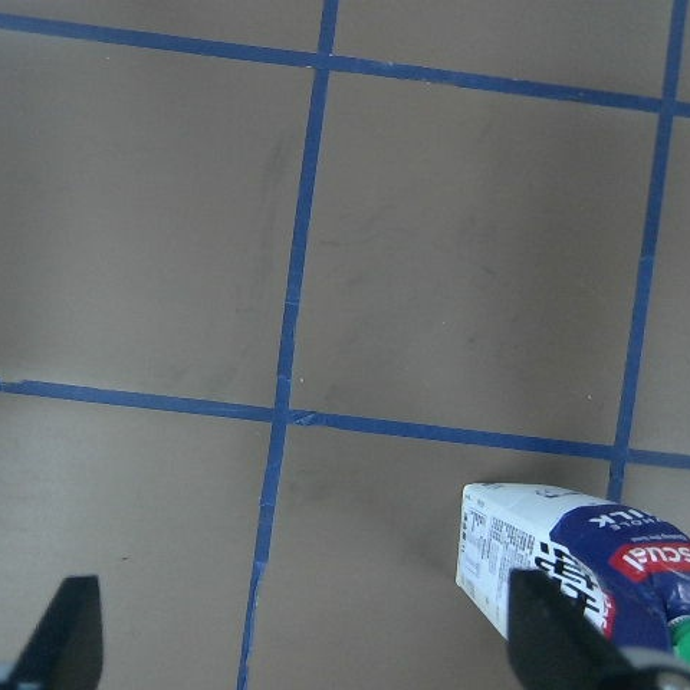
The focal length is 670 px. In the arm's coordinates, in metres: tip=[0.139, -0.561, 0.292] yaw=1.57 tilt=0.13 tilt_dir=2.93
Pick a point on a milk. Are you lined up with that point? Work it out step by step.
Milk: at (580, 568)
Going straight down, the gripper lands at: (258, 435)
Error right in the image ≈ 0.150 m
Error up in the image ≈ -0.051 m
Image right, in the arm's axes = (cos(yaw), sin(yaw)) = (cos(1.57), sin(1.57)) = (0.001, 1.000)
Image up, in the arm's axes = (-sin(yaw), cos(yaw)) = (-1.000, 0.001)
Move = error right × image right + error up × image up = 0.150 × (0.001, 1.000) + (-0.051) × (-1.000, 0.001) = (0.051, 0.150) m
Target = tip + move = (0.139, -0.561) + (0.051, 0.150) = (0.190, -0.411) m
Distance to move = √(0.051² + 0.150²) = 0.158 m
Lined up (within 0.02 m)? 0.158 ≥ 0.02, so no
